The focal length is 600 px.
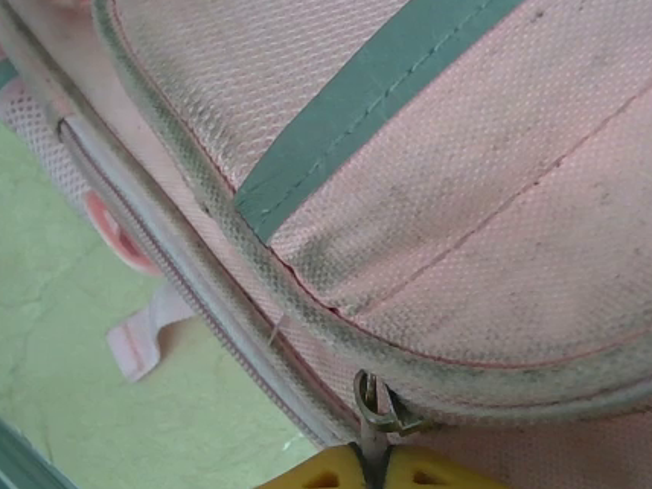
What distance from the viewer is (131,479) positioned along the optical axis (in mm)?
259

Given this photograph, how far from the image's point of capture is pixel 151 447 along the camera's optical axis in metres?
0.25

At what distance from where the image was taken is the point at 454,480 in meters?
0.08

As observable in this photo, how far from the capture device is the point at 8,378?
0.31 meters

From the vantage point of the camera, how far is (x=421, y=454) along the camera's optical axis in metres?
0.09

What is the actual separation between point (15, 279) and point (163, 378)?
11.5cm

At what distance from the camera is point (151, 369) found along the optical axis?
25.7 centimetres

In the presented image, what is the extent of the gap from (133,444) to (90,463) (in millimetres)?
30

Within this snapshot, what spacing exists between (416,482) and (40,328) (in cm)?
26.7

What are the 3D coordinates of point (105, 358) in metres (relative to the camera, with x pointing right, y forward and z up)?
(-0.097, 0.273, -0.051)

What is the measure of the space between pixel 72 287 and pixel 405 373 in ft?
0.78

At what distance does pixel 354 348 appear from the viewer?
93 mm

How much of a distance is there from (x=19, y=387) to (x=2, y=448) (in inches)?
1.32

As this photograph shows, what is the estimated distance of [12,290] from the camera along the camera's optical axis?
12.43 inches

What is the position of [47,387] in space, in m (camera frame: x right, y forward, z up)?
(-0.132, 0.294, -0.069)

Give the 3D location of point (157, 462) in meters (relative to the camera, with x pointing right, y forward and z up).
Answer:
(-0.070, 0.251, -0.091)

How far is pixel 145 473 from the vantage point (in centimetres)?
25.5
